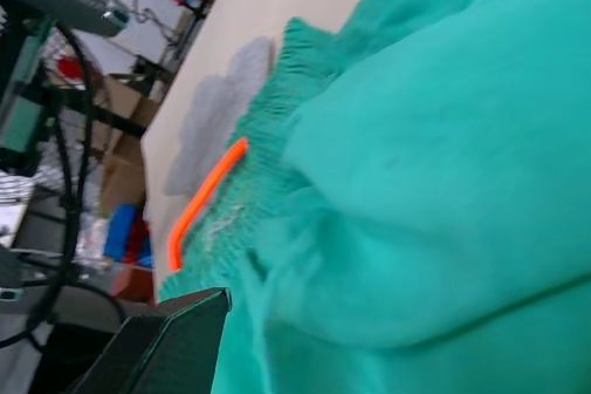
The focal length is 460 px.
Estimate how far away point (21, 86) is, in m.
0.175
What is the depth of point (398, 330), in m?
0.093
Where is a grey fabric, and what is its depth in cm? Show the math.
Pixel: (222, 99)
Opposite edges: (168, 193), (258, 38)
Size in the image = sqrt((258 - 168)^2 + (193 - 38)^2) = 179 px
Actual size: about 13.5 cm
Depth = focal length * actual size / size in the image = 460 * 13.5 / 179 = 34.7 cm
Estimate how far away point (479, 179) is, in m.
0.081
